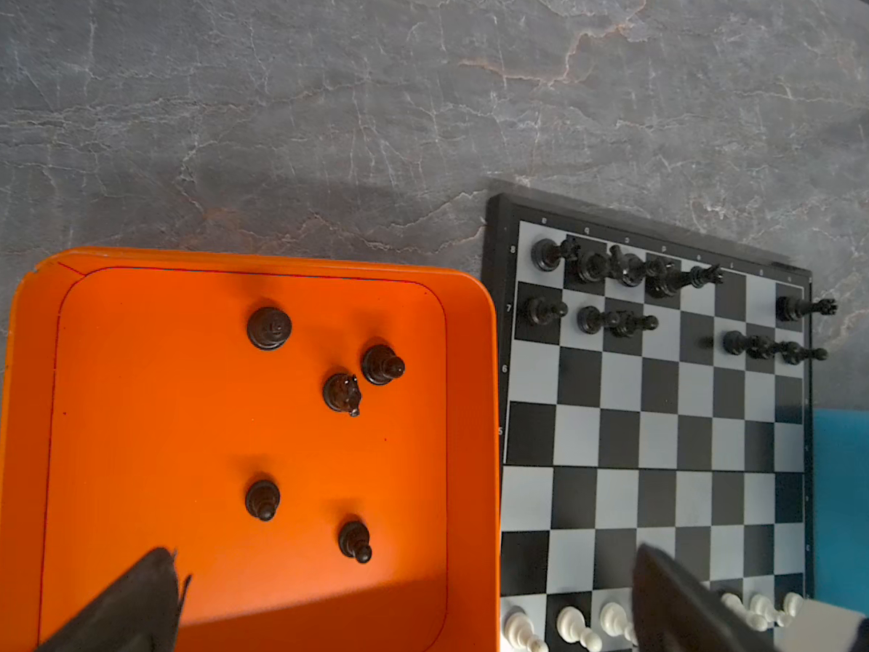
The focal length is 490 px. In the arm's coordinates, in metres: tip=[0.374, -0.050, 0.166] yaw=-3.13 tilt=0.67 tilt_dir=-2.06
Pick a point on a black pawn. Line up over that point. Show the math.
Black pawn: pixel (356, 549)
Going straight down, the gripper lands at: (287, 440)
Gap right in the picture ≈ 0.031 m
Gap up in the picture ≈ -0.047 m
Picture right, in the arm's axes = (cos(yaw), sin(yaw)) = (cos(-3.13), sin(-3.13)) = (-1.000, -0.012)
Picture up, in the arm's axes = (-sin(yaw), cos(yaw)) = (0.012, -1.000)
Move = gap right · picture right + gap up · picture up = 0.031 · (-1.000, -0.012) + (-0.047) · (0.012, -1.000) = (-0.032, 0.047) m
New position = tip + move = (0.374, -0.050) + (-0.032, 0.047) = (0.342, -0.003) m
Distance to move = √((-0.032)² + 0.047²) = 0.057 m
Lined up already (within 0.02 m)? 0.057 ≥ 0.02, so no
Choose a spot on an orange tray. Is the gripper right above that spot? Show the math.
Orange tray: pixel (153, 415)
Going straight down, the gripper lands at: (287, 440)
Gap right in the picture ≈ -0.060 m
Gap up in the picture ≈ 0.014 m
Picture right, in the arm's axes = (cos(yaw), sin(yaw)) = (cos(-3.13), sin(-3.13)) = (-1.000, -0.012)
Picture up, in the arm's axes = (-sin(yaw), cos(yaw)) = (0.012, -1.000)
Move = gap right · picture right + gap up · picture up = -0.060 · (-1.000, -0.012) + 0.014 · (0.012, -1.000) = (0.060, -0.013) m
New position = tip + move = (0.374, -0.050) + (0.060, -0.013) = (0.434, -0.063) m
Distance to move = √(0.060² + (-0.013)²) = 0.061 m
Lined up (within 0.02 m)? 0.061 ≥ 0.02, so no
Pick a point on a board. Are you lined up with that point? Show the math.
Board: pixel (652, 431)
Going straight down, the gripper lands at: (287, 440)
Gap right in the picture ≈ 0.222 m
Gap up in the picture ≈ -0.006 m
Picture right, in the arm's axes = (cos(yaw), sin(yaw)) = (cos(-3.13), sin(-3.13)) = (-1.000, -0.012)
Picture up, in the arm's axes = (-sin(yaw), cos(yaw)) = (0.012, -1.000)
Move = gap right · picture right + gap up · picture up = 0.222 · (-1.000, -0.012) + (-0.006) · (0.012, -1.000) = (-0.222, 0.003) m
New position = tip + move = (0.374, -0.050) + (-0.222, 0.003) = (0.152, -0.047) m
Distance to move = √((-0.222)² + 0.003²) = 0.222 m
Lined up (within 0.02 m)? 0.222 ≥ 0.02, so no
